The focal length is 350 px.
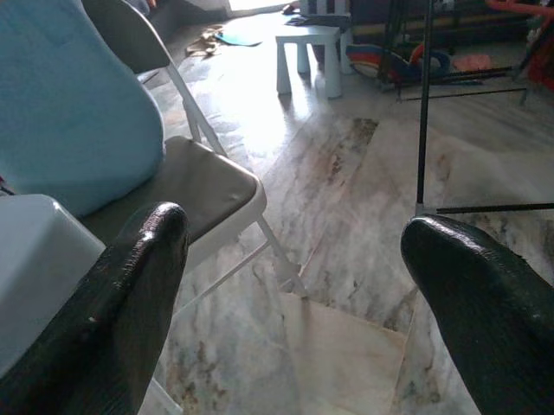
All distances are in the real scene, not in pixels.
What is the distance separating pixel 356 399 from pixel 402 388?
0.333ft

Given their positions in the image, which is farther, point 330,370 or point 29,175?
point 330,370

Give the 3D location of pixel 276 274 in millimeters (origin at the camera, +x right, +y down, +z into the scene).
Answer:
(-11, 182, 983)

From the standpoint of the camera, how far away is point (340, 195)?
116.0cm

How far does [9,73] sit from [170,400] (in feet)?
2.251

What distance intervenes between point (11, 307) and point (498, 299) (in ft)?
0.517

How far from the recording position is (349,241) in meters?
1.025

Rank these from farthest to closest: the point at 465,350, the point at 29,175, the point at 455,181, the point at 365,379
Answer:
the point at 455,181
the point at 365,379
the point at 29,175
the point at 465,350

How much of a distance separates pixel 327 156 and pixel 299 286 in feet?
1.861

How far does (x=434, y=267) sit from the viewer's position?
0.296 feet

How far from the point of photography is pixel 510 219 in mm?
998

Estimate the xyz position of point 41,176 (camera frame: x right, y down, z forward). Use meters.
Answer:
(-0.393, -0.054, 0.575)

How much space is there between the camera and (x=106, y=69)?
1.983ft

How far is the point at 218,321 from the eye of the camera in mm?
909

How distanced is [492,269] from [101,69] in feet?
2.237

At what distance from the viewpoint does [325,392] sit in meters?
0.760

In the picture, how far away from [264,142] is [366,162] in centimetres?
42.6

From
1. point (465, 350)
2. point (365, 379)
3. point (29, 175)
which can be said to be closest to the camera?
point (465, 350)

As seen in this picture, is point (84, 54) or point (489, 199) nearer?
point (84, 54)

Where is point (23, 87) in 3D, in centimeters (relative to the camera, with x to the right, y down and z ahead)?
(-39.4, -18.8, 53.8)

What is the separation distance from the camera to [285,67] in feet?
5.241

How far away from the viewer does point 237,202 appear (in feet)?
2.024

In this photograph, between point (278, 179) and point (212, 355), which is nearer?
point (212, 355)
